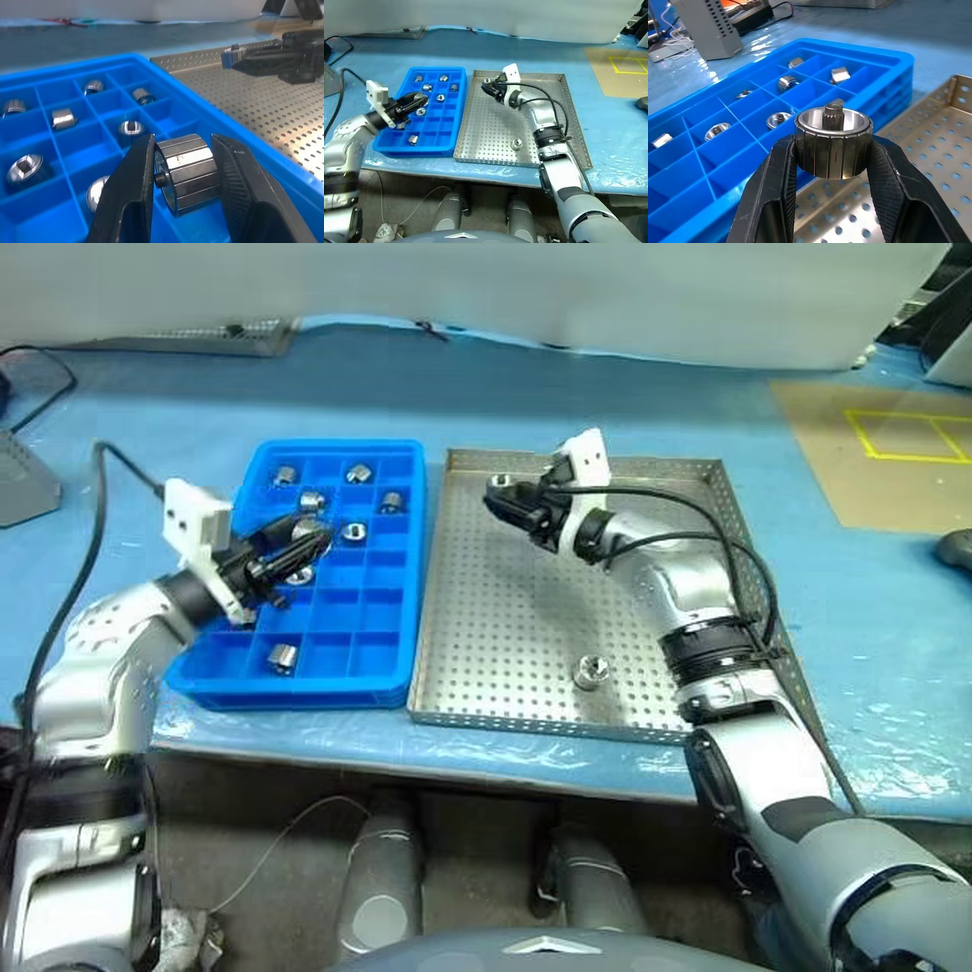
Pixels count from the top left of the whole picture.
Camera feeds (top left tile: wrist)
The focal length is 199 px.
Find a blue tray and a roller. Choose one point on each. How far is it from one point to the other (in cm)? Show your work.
Blue tray: pixel (167, 75), depth ≈ 27.7 cm
Roller: pixel (188, 172), depth ≈ 8.2 cm
Gap across the image ≈ 8.7 cm
Depth gap = 27.7 - 8.2 = 19.5 cm
Total distance = sqrt(gap across the image^2 + depth gap^2) = sqrt(8.7^2 + 19.5^2) = 21.4 cm
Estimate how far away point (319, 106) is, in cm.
34.8
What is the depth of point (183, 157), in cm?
8.7
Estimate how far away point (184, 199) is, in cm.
8.1
